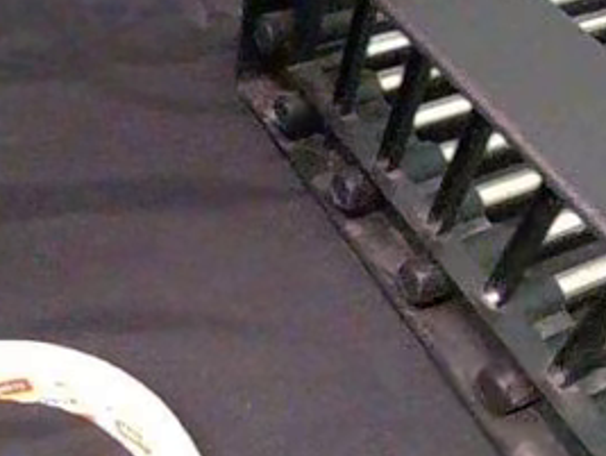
Input: I'd like the distance from the camera to the spot at (121, 420).
Output: 19.2cm
Input: I'd like the distance from the camera to the spot at (37, 441).
Output: 19.2cm
Input: I'd like the distance from the camera to the spot at (486, 246).
Output: 22.2cm
